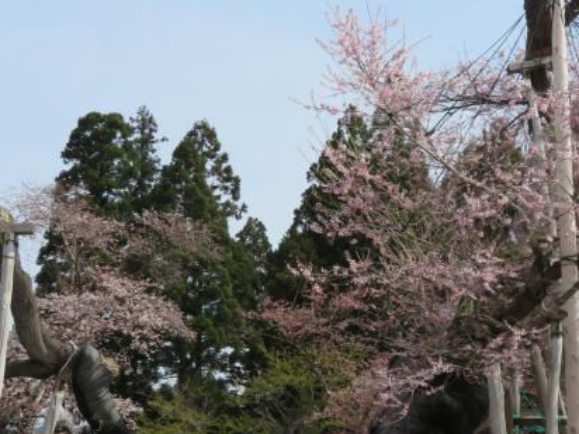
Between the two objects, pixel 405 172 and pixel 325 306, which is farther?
pixel 325 306

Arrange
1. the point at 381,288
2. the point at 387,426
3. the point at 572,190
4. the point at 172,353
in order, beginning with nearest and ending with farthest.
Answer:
the point at 572,190, the point at 387,426, the point at 381,288, the point at 172,353

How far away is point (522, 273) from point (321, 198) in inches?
696

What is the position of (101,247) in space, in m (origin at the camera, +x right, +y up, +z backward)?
(-5.37, -0.89, -35.08)

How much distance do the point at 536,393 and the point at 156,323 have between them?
13.9 meters

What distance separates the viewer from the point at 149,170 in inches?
1601

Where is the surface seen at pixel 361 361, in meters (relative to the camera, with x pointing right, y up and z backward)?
(1.71, -3.41, -27.99)

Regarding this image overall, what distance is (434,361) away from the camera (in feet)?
50.2

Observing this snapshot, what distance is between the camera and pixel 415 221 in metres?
19.9

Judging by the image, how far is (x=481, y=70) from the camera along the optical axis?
17637mm

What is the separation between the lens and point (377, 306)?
24.4 m

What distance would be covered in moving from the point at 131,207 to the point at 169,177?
1904 millimetres

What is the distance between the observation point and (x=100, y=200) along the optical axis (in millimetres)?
38985

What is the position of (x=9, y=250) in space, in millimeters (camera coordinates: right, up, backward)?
(-3822, -464, -16830)

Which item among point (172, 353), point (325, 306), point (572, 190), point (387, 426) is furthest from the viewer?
point (172, 353)

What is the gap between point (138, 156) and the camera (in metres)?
40.6

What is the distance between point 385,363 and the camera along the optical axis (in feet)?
61.5

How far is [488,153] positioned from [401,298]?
300 centimetres

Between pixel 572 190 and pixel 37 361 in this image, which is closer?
pixel 572 190

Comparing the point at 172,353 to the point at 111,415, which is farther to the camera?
the point at 172,353

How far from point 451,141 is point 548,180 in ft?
9.20

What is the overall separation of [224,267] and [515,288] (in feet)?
75.5

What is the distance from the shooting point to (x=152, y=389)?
3709 cm
